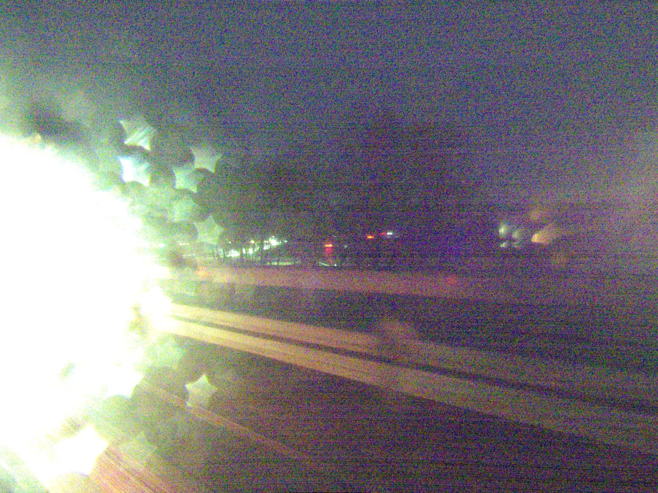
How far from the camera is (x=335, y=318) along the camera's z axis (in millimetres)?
28514

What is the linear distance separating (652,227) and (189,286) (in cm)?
4990

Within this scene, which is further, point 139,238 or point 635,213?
point 635,213

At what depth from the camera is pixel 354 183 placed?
31.9m

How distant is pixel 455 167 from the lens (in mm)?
25949

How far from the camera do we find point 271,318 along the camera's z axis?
2763cm

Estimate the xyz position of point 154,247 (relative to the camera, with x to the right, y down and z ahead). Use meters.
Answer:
(-13.45, 0.06, 31.43)

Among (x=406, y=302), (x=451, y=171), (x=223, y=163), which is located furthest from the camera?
(x=223, y=163)

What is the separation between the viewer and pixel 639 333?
7.13 feet

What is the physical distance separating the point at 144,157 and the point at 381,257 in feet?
56.3

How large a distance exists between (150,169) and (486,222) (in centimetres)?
2564

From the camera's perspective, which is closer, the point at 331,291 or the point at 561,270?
the point at 331,291

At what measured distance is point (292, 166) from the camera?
1205 inches

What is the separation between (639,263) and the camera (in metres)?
39.8

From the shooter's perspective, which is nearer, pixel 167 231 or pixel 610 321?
pixel 610 321

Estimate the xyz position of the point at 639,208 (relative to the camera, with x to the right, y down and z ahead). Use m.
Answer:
(30.28, -3.62, 40.20)

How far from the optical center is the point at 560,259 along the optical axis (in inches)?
1324

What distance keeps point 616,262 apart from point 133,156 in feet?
150

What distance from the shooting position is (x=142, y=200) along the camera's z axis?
1087 inches

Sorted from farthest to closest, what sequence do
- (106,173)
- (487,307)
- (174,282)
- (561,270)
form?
(561,270)
(106,173)
(174,282)
(487,307)

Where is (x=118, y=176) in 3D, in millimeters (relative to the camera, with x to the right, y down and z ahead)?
(-15924, -5187, 30896)

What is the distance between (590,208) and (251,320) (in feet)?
121

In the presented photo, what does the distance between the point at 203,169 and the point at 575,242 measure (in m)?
30.9
